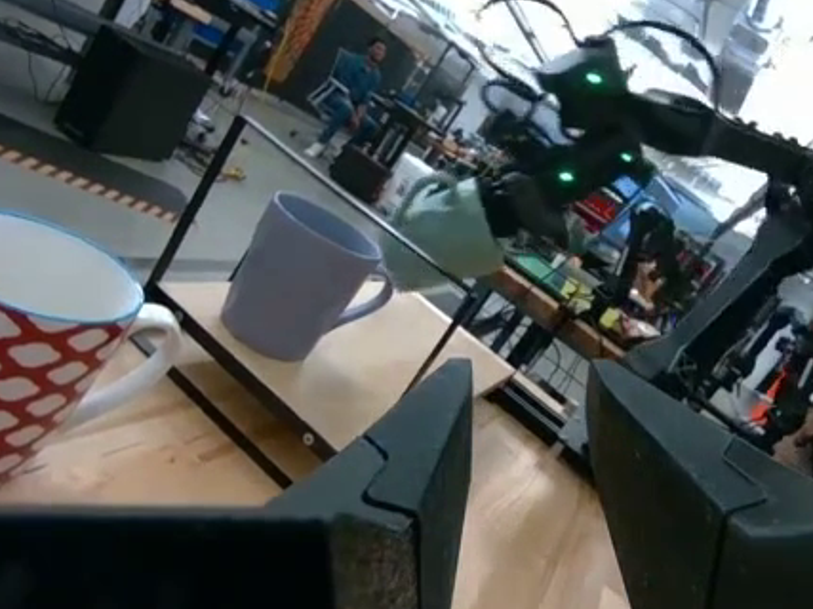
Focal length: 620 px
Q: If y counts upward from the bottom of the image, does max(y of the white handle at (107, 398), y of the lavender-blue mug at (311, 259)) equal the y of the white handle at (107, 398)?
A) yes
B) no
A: B)
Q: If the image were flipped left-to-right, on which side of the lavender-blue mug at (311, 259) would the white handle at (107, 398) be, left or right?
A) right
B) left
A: A)
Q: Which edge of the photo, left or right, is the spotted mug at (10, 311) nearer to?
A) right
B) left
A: B)
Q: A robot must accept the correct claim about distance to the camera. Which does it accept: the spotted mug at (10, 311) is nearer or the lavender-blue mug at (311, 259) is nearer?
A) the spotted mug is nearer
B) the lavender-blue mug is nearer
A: A)
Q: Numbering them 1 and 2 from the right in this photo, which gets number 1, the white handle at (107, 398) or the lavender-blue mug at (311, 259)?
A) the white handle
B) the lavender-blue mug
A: B)
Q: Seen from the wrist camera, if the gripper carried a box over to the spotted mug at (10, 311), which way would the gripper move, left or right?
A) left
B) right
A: A)
